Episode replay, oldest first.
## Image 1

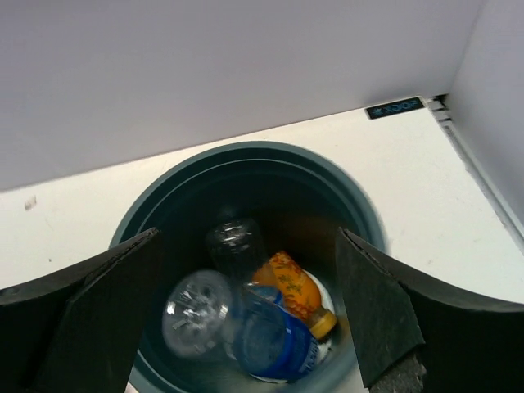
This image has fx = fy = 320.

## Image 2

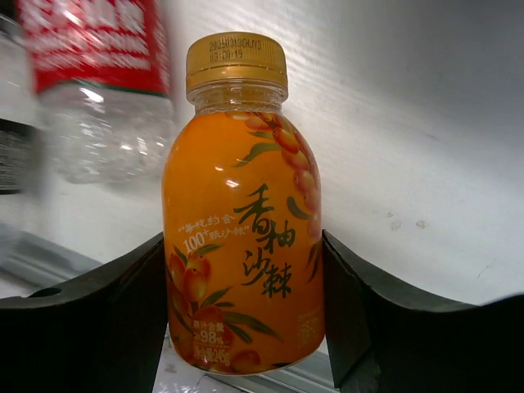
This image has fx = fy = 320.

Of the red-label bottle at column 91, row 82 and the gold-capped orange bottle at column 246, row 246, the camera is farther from the red-label bottle.
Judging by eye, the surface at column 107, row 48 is 134 mm from the camera.
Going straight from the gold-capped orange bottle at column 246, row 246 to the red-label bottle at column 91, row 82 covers 100 mm.
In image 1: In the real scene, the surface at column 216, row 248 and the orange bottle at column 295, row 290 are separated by 118 mm, point to point.
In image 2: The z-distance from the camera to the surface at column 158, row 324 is 115 mm.
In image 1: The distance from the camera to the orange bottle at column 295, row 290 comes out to 407 mm.
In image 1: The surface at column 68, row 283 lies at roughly 83 mm from the camera.
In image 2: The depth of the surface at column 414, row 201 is 190 mm.
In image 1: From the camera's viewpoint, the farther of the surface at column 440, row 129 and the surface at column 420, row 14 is the surface at column 440, row 129.
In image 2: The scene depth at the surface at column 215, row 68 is 106 mm.
